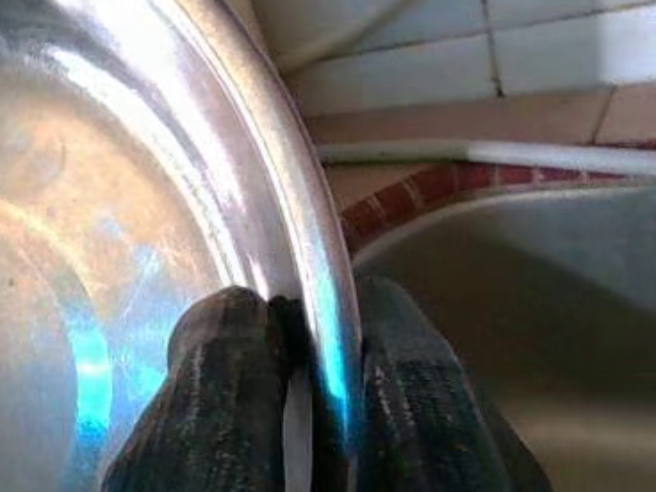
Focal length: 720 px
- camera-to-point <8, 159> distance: 0.123 m
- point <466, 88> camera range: 0.408 m
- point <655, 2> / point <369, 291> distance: 0.322 m
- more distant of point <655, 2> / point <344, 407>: point <655, 2>
